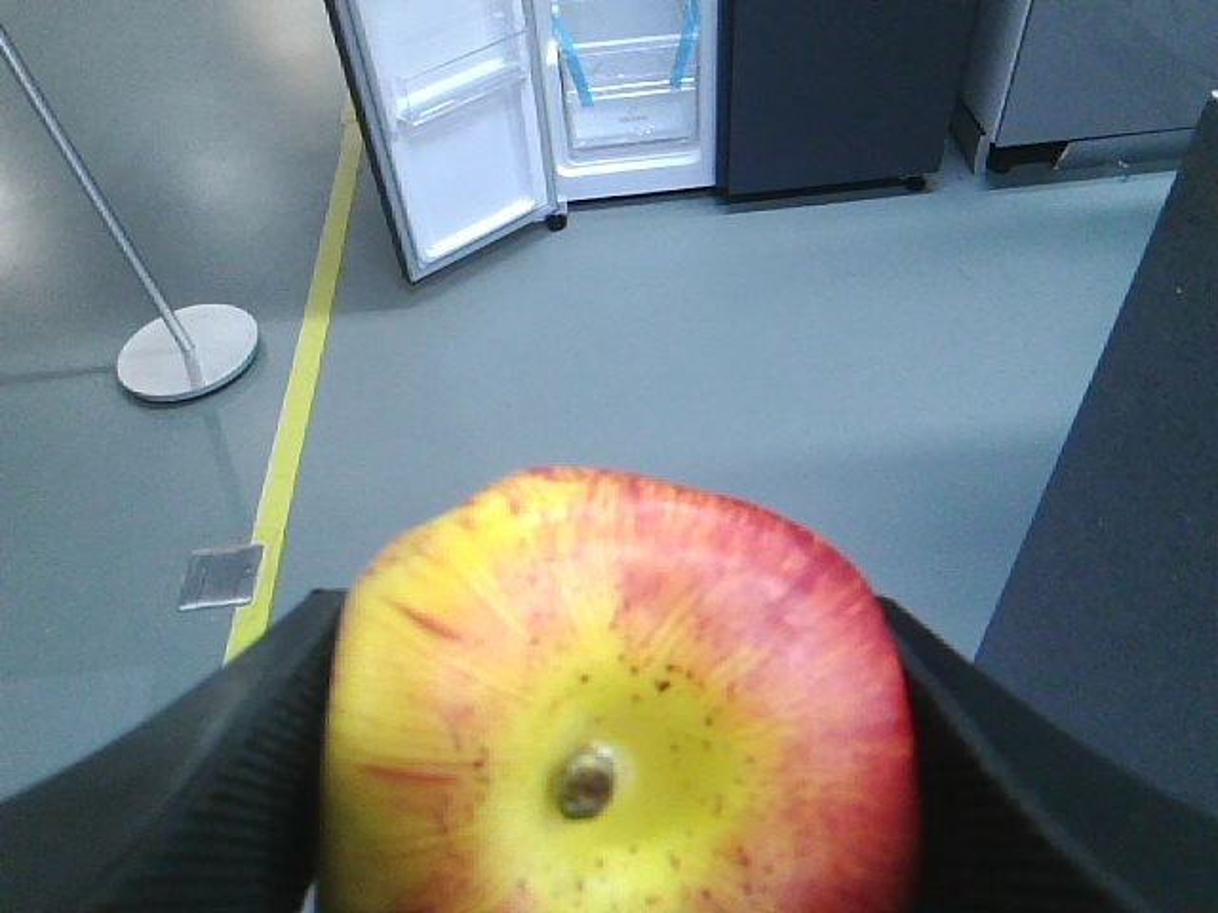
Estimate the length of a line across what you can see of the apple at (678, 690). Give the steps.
Real size ~ 5.7 cm
Opposite edges: (332, 690), (904, 690)
Apparent size = 904 - 332 = 572 px
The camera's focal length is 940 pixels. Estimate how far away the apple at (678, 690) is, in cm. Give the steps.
Depth = focal length * real size / apparent size = 940 * 5.7 / 572 = 9.4 cm
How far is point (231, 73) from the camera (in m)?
2.794
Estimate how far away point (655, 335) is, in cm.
182.1
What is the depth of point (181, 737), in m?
0.081
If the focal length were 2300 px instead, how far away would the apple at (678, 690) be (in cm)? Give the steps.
Depth = focal length * real size / apparent size = 2300 * 5.7 / 572 = 22.9 cm
